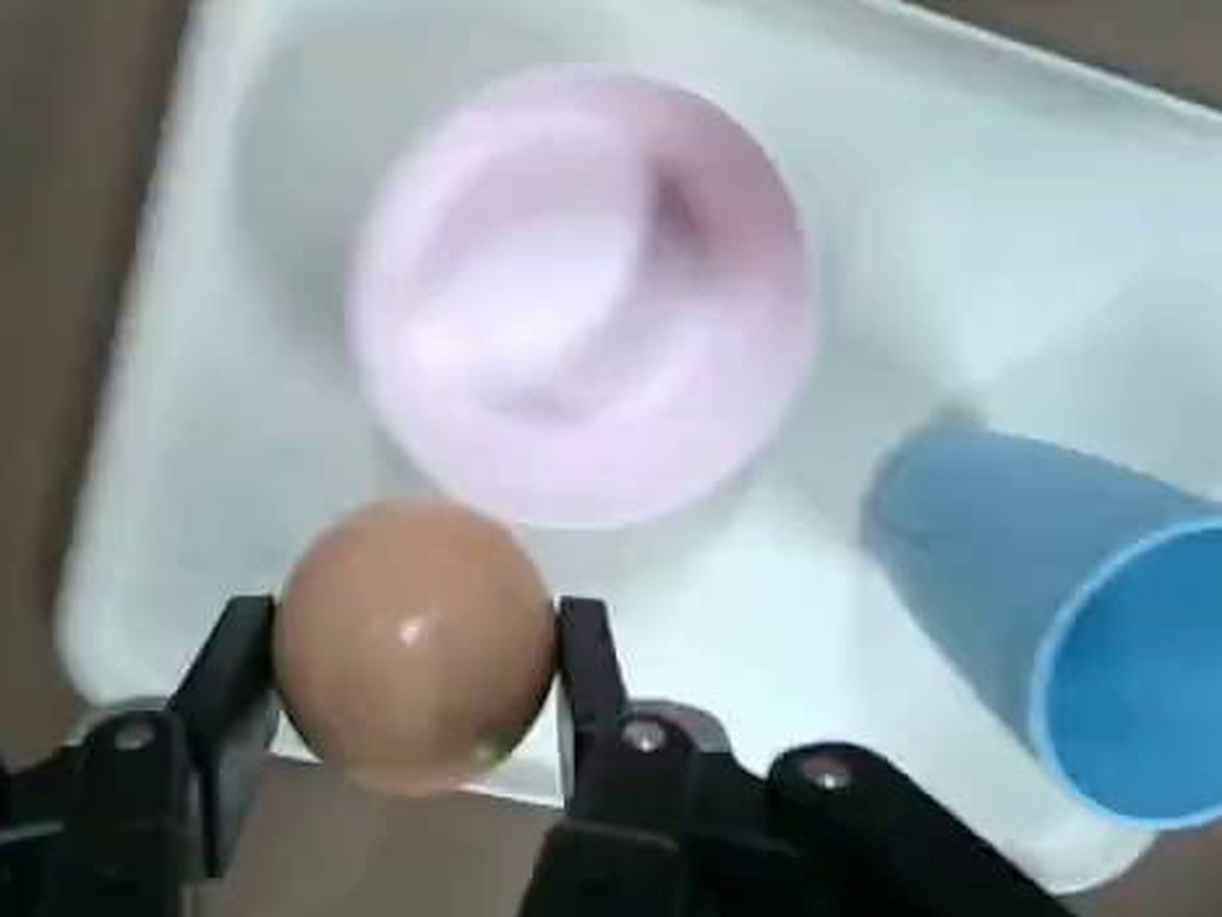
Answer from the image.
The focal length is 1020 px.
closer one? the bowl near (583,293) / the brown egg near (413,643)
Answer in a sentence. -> The brown egg is closest.
